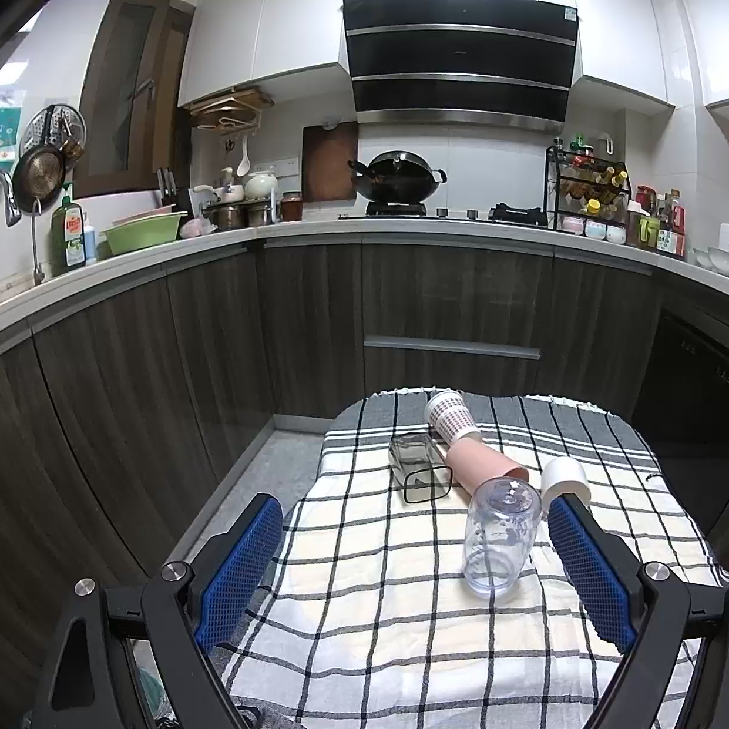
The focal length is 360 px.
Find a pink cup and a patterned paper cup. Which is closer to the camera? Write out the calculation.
Pink cup: pixel (487, 464), depth ≈ 45.2 cm
Patterned paper cup: pixel (450, 416), depth ≈ 57.7 cm
Depths: 45.2 < 57.7
Closer to the camera: pink cup
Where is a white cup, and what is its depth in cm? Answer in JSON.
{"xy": [565, 482], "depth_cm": 42.6}
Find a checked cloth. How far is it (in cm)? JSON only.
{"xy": [396, 623], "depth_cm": 31.3}
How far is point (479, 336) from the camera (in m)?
1.161
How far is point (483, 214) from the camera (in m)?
1.378
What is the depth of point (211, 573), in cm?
6.8
